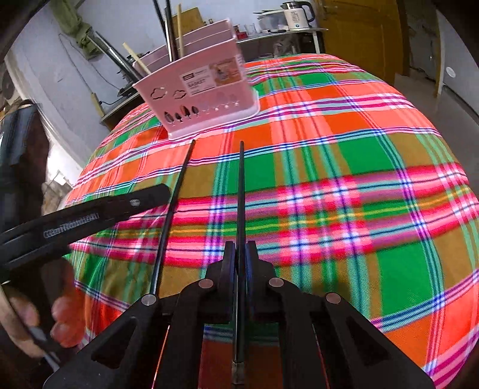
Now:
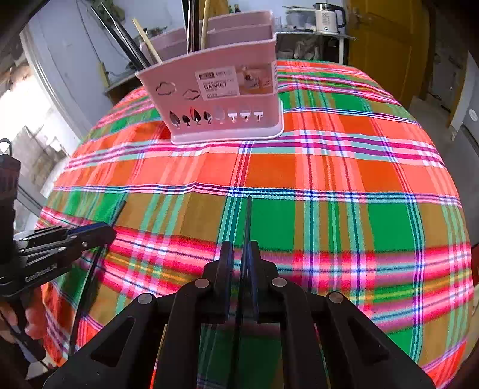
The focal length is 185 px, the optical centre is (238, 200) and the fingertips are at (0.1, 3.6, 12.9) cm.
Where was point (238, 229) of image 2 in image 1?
[228, 182]
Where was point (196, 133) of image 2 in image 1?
[188, 127]
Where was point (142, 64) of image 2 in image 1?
[137, 78]
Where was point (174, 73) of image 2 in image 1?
[163, 79]
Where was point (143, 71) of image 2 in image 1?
[138, 82]
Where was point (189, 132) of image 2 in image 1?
[182, 127]
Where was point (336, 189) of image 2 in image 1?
[307, 138]
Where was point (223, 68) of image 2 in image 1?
[200, 68]
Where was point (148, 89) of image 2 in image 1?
[144, 96]
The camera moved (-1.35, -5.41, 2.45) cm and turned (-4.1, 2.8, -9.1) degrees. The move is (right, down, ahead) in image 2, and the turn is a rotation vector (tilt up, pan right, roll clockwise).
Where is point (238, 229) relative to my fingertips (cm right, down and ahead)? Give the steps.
Same point in image 1: (228, 182)
Lens distortion: small
Without the rotation = (228, 182) rotated by (4.1, -2.8, 9.1) degrees = (223, 166)
Disparity in y = 166 - 229 = -63 px
Pixels from centre = 166 - 200 = -34 px
Depth = (focal length · move down - pixels from centre · move ahead) / disparity = (185 · (-5.41) - (-34) · 2.45) / (-63) = (-1000.85 - (-83.3)) / (-63) = -917.55 / (-63) = 14.6 cm
Right of the camera = (x - centre x) · depth / focal length = (238 - 238) · 14.6 / 185 = 0.0 cm
Down from the camera = (y - centre y) · depth / focal length = (229 - 200) · 14.6 / 185 = 2.3 cm
From the fingertips = (right, down, depth) - fingertips = (0.0, 2.3, 14.6) - (0.1, 3.6, 12.9) = (-0.1, -1.3, 1.7) cm
Between the fingers? no
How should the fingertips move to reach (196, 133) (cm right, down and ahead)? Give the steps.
Same point in image 1: (188, 127)
Lens distortion: too large to triangulate
Depth by eye ≈ 21.2 cm
Right of the camera ≈ -5.1 cm
Down from the camera ≈ -8.2 cm
From the fingertips = (right, down, depth) - fingertips = (-5.1, -8.2, 21.2) - (0.1, 3.6, 12.9) = (-5.2, -11.8, 8.3) cm
Between the fingers? no
